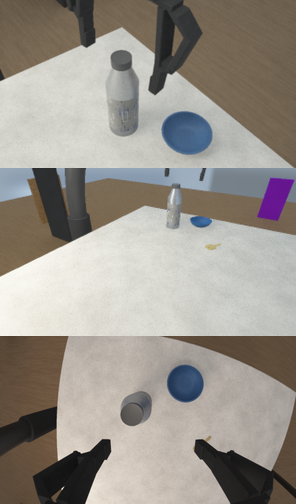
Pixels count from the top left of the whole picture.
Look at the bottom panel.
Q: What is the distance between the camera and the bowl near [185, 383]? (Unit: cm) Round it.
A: Approx. 32 cm.
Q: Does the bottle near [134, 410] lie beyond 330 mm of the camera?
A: No.
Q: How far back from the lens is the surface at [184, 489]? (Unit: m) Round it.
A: Approx. 0.40 m.
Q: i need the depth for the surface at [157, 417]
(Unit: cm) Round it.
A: Approx. 35 cm.
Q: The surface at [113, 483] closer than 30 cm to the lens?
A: No.
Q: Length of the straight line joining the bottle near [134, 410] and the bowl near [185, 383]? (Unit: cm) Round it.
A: Approx. 19 cm.
